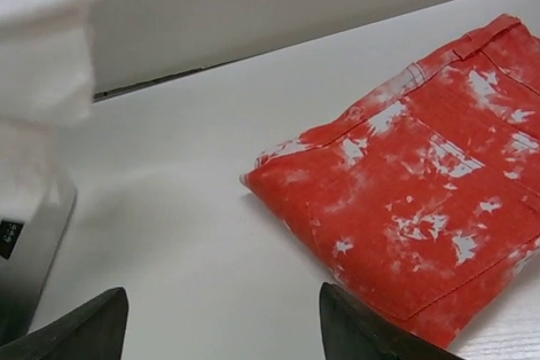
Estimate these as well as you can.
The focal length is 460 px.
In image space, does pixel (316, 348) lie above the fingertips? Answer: No.
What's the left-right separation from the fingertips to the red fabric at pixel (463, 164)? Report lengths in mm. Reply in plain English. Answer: For the fingers to line up with the red fabric at pixel (463, 164), the hand should shift 190 millimeters right.
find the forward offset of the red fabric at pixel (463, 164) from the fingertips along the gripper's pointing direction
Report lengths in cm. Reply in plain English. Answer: The remaining forward travel before the fingers are even with the red fabric at pixel (463, 164) is 20 centimeters.
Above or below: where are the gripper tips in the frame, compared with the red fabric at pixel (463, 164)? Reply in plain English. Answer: In the frame, the gripper tips are below the red fabric at pixel (463, 164).
